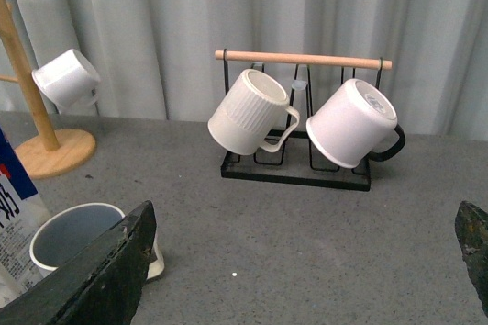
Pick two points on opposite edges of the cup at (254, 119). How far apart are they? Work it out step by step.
True size ≈ 11.3 cm
Edge pixels: (233, 152), (279, 84)
Size in pixels = √((279 − 233)² + (152 − 84)²) = 82 px
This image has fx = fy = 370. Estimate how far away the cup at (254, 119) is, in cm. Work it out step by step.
Distance from the camera = focal length × true size / size in pixels = 370 × 11.3 / 82 = 51.0 cm
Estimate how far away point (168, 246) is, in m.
0.446
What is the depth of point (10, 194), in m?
0.337
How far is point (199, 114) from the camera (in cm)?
70.7
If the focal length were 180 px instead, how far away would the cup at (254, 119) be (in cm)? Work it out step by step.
Distance from the camera = focal length × true size / size in pixels = 180 × 11.3 / 82 = 24.8 cm
